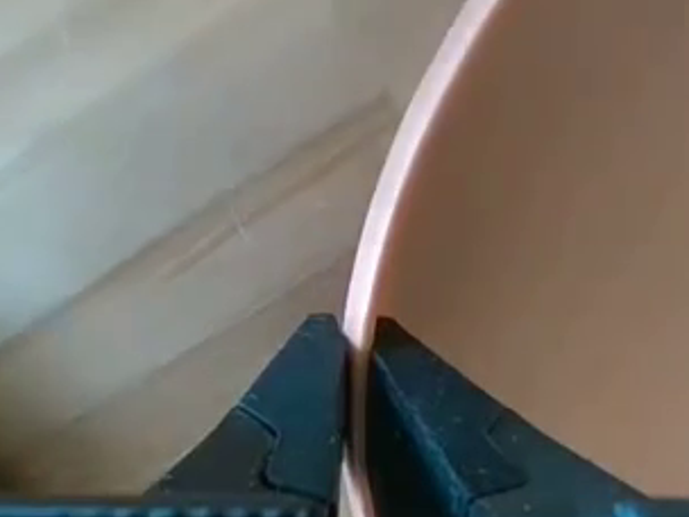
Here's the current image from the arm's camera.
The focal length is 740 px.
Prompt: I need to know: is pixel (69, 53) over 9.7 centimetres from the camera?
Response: yes

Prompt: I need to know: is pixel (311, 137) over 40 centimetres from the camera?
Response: no

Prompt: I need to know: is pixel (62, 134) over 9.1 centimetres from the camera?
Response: yes

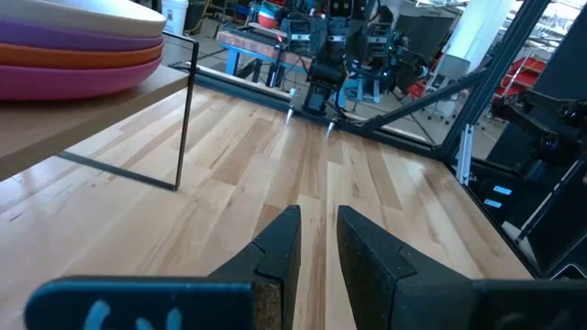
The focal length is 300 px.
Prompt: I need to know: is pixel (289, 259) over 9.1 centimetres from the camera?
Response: no

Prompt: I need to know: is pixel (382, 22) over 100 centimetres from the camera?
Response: no

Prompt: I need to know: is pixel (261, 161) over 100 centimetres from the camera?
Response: no

